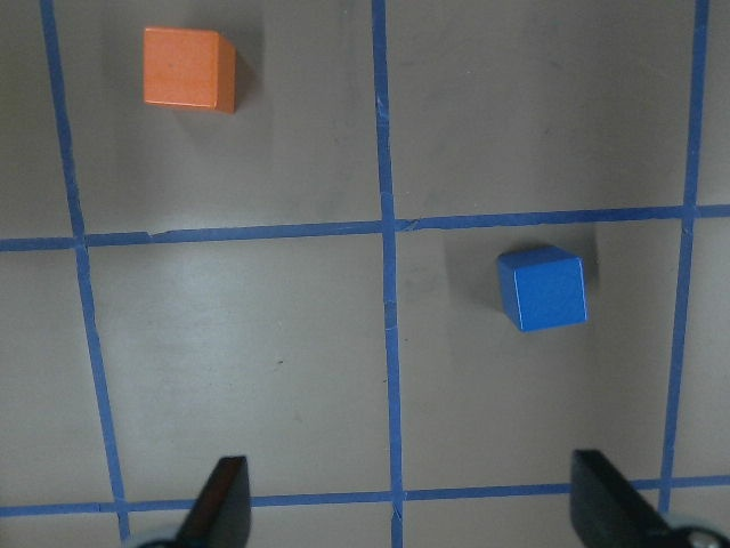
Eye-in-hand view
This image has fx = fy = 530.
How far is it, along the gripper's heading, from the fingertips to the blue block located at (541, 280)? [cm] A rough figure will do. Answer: 22 centimeters
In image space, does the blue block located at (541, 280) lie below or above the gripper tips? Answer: Above
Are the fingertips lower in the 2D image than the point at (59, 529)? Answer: No
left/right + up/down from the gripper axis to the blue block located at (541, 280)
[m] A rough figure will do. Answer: Right by 0.11 meters, up by 0.03 meters
